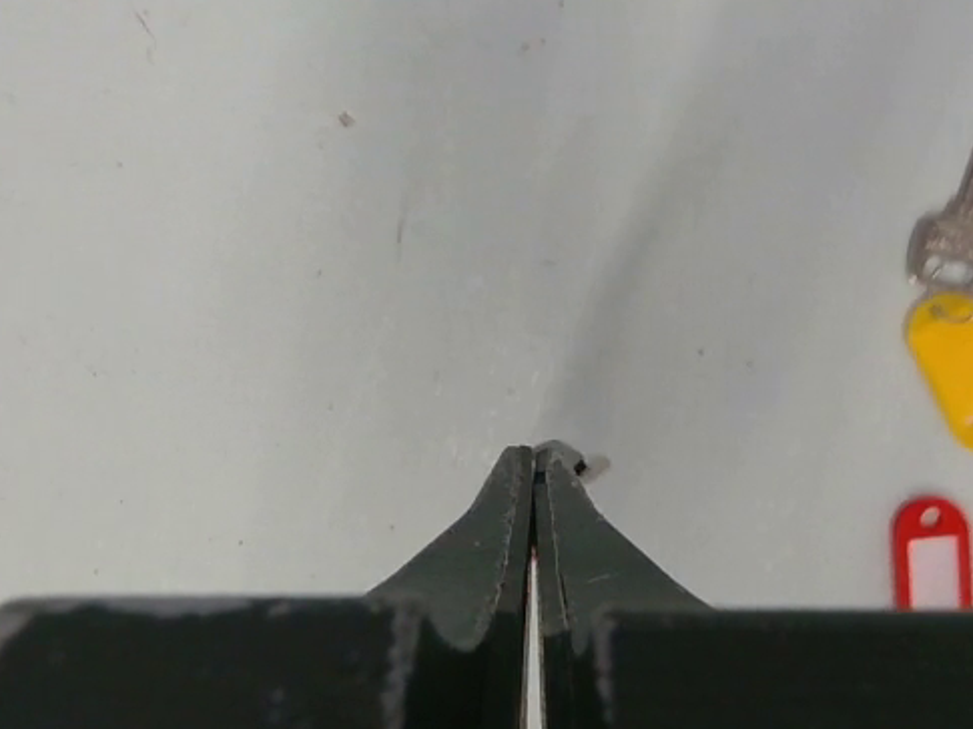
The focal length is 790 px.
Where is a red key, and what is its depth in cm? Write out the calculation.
Pixel: (929, 527)
Edges: (893, 553), (969, 553)
Size in the image = 969 - 893 = 76 px
Real size ≈ 2.2 cm
Depth = focal length * real size / size in the image = 790 * 2.2 / 76 = 22.9 cm
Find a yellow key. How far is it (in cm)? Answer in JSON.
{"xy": [953, 342], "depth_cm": 22.0}
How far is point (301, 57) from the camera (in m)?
0.232
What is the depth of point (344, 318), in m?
0.241
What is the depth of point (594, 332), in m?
0.233
